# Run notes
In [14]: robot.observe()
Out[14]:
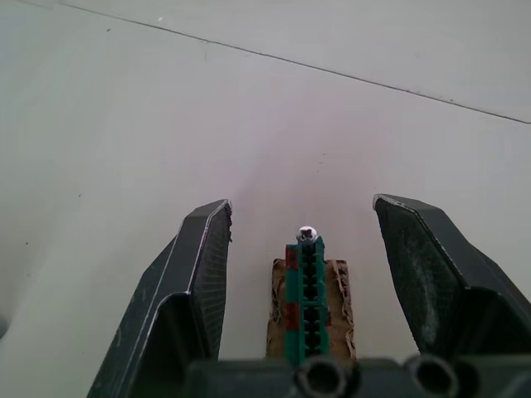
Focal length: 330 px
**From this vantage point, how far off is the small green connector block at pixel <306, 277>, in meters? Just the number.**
0.091

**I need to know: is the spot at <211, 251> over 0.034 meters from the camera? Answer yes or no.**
yes

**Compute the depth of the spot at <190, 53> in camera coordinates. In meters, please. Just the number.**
0.184

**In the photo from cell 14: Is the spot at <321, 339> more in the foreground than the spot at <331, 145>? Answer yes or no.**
yes

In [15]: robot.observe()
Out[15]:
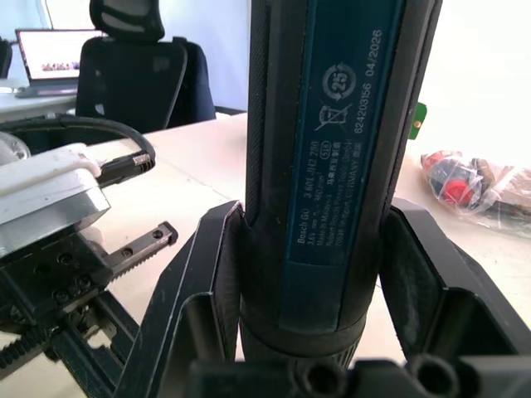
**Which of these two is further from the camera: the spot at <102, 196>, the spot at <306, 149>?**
spot at <102, 196>

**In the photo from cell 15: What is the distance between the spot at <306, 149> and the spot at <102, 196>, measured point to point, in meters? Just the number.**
0.080

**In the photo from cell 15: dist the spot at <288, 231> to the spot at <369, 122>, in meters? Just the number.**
0.028

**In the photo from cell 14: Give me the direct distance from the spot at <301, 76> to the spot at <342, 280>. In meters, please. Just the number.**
0.110

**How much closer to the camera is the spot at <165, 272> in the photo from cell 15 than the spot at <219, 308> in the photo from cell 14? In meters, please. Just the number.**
0.023

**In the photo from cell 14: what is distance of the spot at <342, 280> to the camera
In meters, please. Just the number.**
0.096

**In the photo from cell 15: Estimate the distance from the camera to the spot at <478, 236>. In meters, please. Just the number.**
0.366

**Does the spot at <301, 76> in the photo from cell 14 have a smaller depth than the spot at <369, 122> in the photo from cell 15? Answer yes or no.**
no

